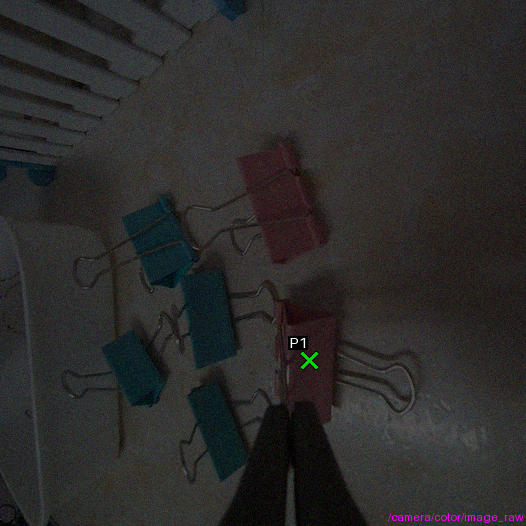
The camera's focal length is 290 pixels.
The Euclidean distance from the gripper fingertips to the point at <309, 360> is 0.041 meters.
